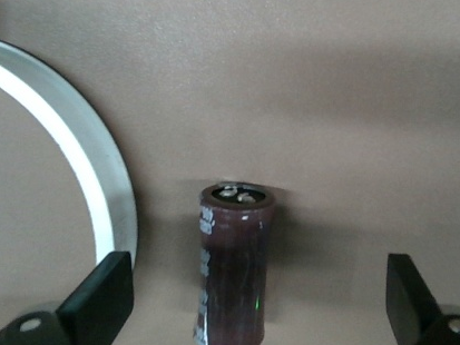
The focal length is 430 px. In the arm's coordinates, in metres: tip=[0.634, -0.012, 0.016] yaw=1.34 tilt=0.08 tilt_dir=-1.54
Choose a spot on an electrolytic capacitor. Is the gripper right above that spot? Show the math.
Electrolytic capacitor: at (235, 270)
Where the gripper would land: (259, 276)
Offset right in the picture ≈ -0.007 m
Offset up in the picture ≈ 0.004 m
Picture right, in the arm's axes = (cos(yaw), sin(yaw)) = (cos(1.34), sin(1.34)) = (0.229, 0.973)
Picture up, in the arm's axes = (-sin(yaw), cos(yaw)) = (-0.973, 0.229)
Move = offset right · picture right + offset up · picture up = -0.007 · (0.229, 0.973) + 0.004 · (-0.973, 0.229) = (-0.005, -0.006) m
Goal = tip + move = (0.634, -0.012) + (-0.005, -0.006) = (0.629, -0.018) m
Distance to move = √((-0.005)² + (-0.006)²) = 0.008 m
Lined up (within 0.02 m)? 0.008 < 0.02, so yes
